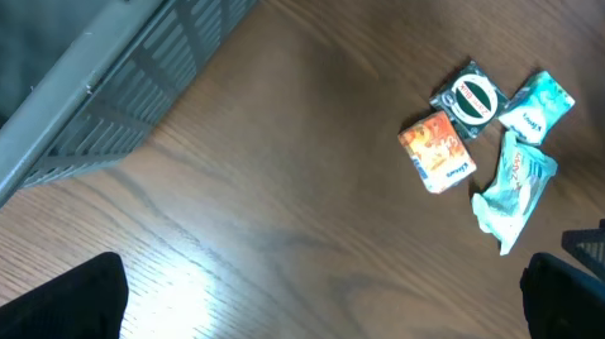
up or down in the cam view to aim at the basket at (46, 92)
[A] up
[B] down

A

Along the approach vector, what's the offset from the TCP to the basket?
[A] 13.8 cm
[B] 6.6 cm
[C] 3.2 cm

B

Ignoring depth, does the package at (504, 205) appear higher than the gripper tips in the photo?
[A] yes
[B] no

A

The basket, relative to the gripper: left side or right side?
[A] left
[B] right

A

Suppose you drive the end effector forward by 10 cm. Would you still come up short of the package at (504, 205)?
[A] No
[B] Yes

B

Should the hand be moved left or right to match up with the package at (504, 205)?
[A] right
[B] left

A

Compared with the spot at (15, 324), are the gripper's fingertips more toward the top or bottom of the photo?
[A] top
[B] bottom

A

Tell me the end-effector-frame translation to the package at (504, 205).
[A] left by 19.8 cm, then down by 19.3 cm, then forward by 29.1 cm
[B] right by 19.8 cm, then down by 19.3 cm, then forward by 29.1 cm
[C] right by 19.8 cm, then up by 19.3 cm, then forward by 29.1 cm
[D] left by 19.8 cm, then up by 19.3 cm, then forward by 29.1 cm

B

